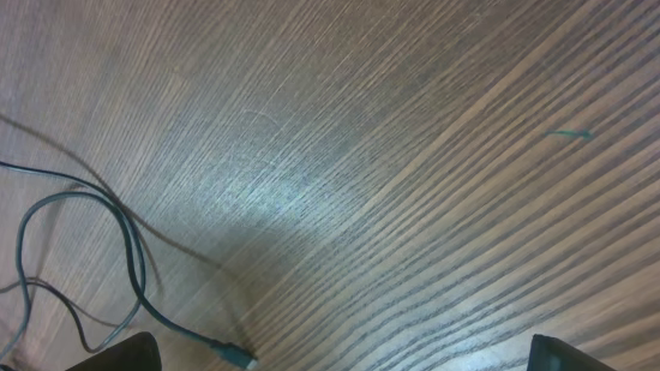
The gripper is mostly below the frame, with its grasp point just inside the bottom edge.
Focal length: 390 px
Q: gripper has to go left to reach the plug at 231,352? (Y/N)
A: Y
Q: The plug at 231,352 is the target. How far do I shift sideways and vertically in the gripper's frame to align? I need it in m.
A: 0.091 m to the left, 0.148 m down
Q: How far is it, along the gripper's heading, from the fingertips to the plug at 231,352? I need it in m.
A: 0.151 m
